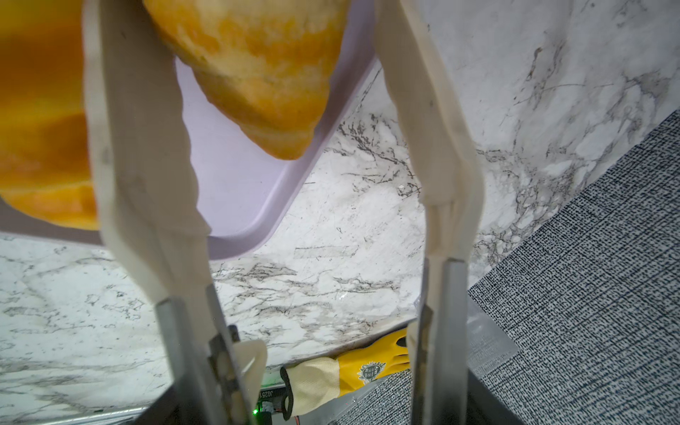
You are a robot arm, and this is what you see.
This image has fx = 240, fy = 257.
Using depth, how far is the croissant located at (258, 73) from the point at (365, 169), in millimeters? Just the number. 98
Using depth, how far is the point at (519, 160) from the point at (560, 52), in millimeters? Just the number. 81
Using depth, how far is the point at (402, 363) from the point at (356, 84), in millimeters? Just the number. 392
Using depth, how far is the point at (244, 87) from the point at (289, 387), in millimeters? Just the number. 328
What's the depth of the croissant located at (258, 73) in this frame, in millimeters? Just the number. 76
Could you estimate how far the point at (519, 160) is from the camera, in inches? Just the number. 8.3
